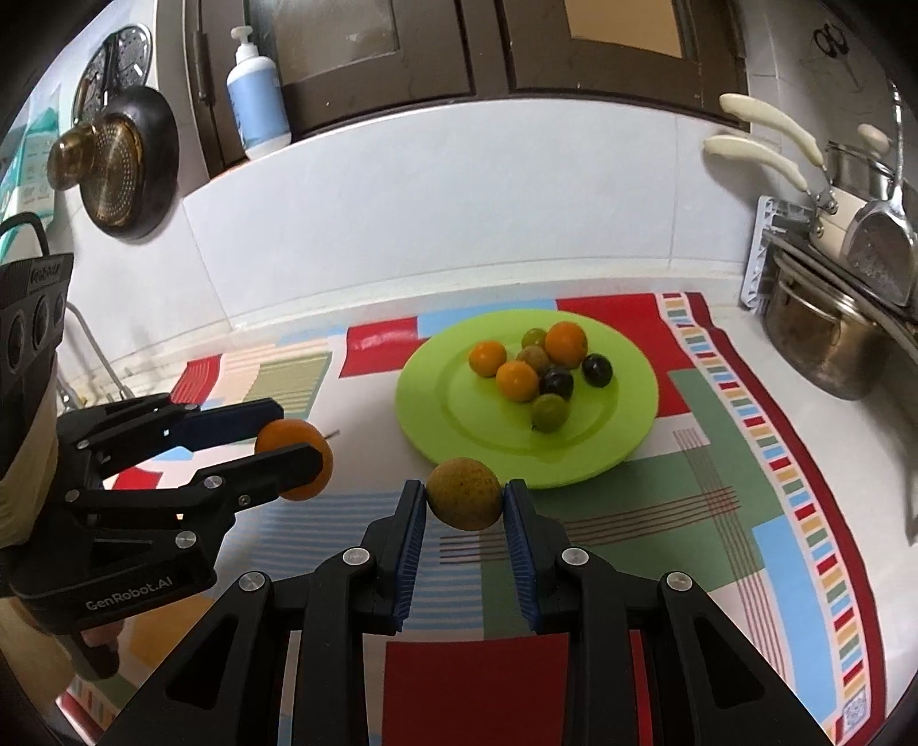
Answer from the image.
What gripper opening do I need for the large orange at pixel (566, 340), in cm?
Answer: 3.9 centimetres
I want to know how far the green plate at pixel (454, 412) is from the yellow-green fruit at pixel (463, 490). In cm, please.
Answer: 17.9 centimetres
